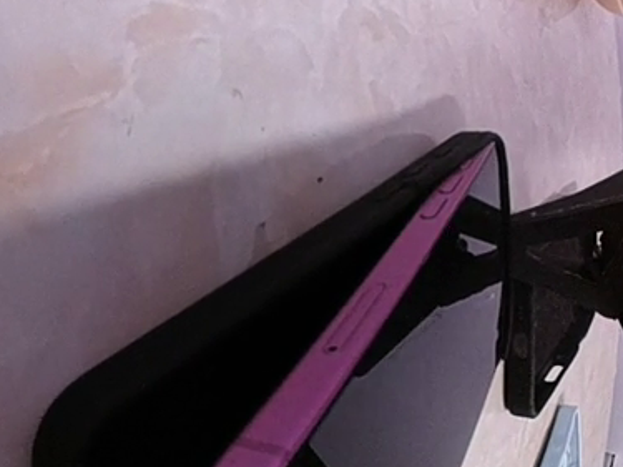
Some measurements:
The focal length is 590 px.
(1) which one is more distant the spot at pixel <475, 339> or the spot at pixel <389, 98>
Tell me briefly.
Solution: the spot at pixel <475, 339>
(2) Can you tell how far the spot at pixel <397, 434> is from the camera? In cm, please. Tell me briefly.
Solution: I'd say 13.2 centimeters.
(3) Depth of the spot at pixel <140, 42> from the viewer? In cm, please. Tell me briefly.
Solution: Close to 8.4 centimeters.
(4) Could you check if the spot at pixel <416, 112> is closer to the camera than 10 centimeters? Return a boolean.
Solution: false
